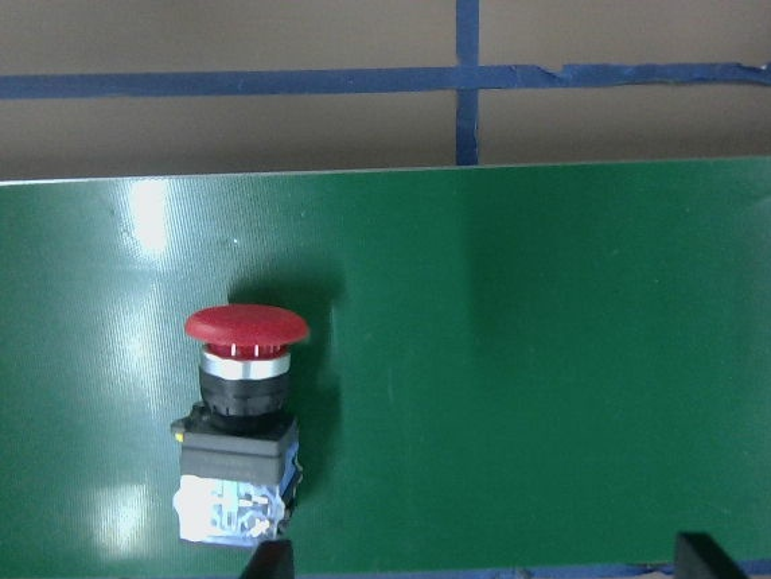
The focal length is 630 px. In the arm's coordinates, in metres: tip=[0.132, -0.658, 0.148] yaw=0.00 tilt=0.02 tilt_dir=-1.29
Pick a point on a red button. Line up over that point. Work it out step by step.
Red button: at (244, 419)
Spot straight below the gripper: (464, 451)
Offset right in the picture ≈ -0.075 m
Offset up in the picture ≈ 0.021 m
Picture right, in the arm's axes = (cos(yaw), sin(yaw)) = (cos(0.00), sin(0.00)) = (1.000, 0.000)
Picture up, in the arm's axes = (-sin(yaw), cos(yaw)) = (0.000, 1.000)
Move = offset right * picture right + offset up * picture up = -0.075 * (1.000, 0.000) + 0.021 * (0.000, 1.000) = (-0.075, 0.021) m
Goal = tip + move = (0.132, -0.658) + (-0.075, 0.021) = (0.057, -0.637) m
Distance to move = sqrt((-0.075)^2 + 0.021^2) = 0.078 m
Already lined up (within 0.02 m)? 0.078 >= 0.02, so no
